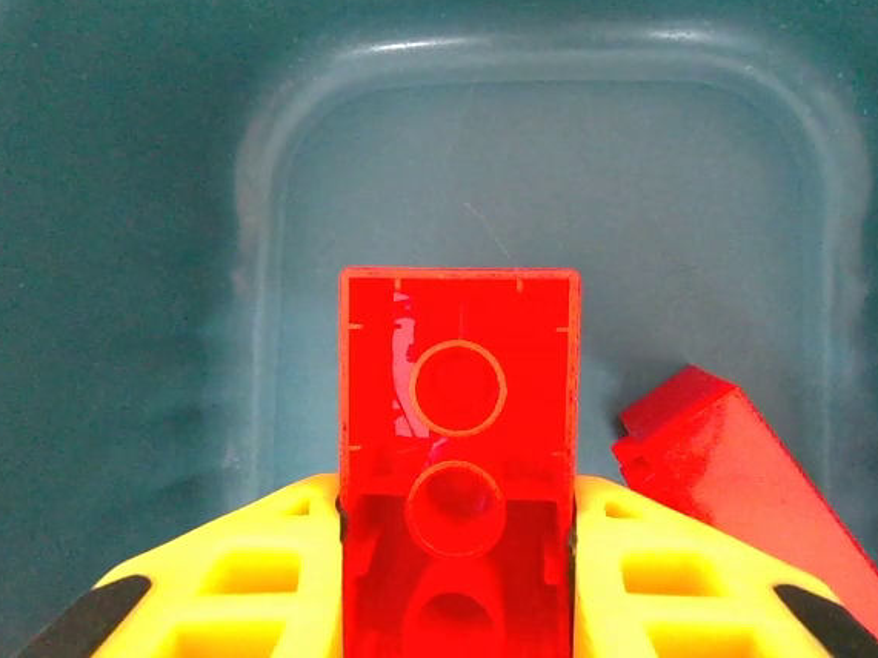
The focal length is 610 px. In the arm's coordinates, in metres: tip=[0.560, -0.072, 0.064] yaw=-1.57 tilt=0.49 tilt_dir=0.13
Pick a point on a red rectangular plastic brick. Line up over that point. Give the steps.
Red rectangular plastic brick: pixel (458, 383)
Spot straight below the gripper: (458, 514)
Error right in the picture ~ 0.002 m
Error up in the picture ~ 0.022 m
Picture right, in the arm's axes = (cos(yaw), sin(yaw)) = (cos(-1.57), sin(-1.57)) = (0.001, -1.000)
Picture up, in the arm's axes = (-sin(yaw), cos(yaw)) = (1.000, 0.001)
Move = error right * picture right + error up * picture up = 0.002 * (0.001, -1.000) + 0.022 * (1.000, 0.001) = (0.022, -0.002) m
New position = tip + move = (0.560, -0.072) + (0.022, -0.002) = (0.582, -0.074) m
Length of the move = sqrt(0.022**2 + (-0.002)**2) = 0.022 m
Lined up before moving (within 0.02 m)? 0.022 >= 0.02, so no
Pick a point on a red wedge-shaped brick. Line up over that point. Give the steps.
Red wedge-shaped brick: pixel (751, 497)
Spot straight below the gripper: (458, 514)
Error right in the picture ~ 0.047 m
Error up in the picture ~ 0.000 m
Picture right, in the arm's axes = (cos(yaw), sin(yaw)) = (cos(-1.57), sin(-1.57)) = (0.001, -1.000)
Picture up, in the arm's axes = (-sin(yaw), cos(yaw)) = (1.000, 0.001)
Move = error right * picture right + error up * picture up = 0.047 * (0.001, -1.000) + 0.000 * (1.000, 0.001) = (0.000, -0.047) m
New position = tip + move = (0.560, -0.072) + (0.000, -0.047) = (0.560, -0.119) m
Length of the move = sqrt(0.000**2 + (-0.047)**2) = 0.047 m
Lined up before moving (within 0.02 m)? 0.047 >= 0.02, so no
